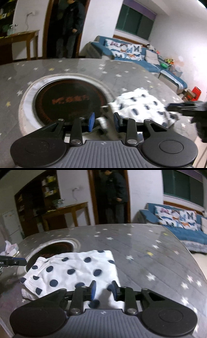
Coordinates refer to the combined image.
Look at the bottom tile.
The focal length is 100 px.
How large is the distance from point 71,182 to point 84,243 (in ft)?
7.430

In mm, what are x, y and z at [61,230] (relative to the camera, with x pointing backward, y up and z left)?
(-638, 223, 311)

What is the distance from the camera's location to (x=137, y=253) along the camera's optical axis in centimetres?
32.2

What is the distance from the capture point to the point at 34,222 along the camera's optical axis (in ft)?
9.219

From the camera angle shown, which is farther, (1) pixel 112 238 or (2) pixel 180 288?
(1) pixel 112 238

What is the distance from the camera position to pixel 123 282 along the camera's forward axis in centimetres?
23.6

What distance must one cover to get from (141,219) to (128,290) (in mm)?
1798

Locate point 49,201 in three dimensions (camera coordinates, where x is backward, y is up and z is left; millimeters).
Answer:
(-2158, 1798, 1655)

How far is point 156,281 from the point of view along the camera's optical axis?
0.729 ft

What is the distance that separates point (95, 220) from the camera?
2222mm

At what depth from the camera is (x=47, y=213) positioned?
1.460m

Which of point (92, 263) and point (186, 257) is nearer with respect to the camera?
point (92, 263)

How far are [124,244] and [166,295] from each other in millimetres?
253

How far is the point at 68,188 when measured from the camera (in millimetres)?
1745

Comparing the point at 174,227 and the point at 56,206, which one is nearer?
the point at 174,227

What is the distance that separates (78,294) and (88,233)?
1.503 ft

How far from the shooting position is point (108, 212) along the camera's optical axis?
2104mm
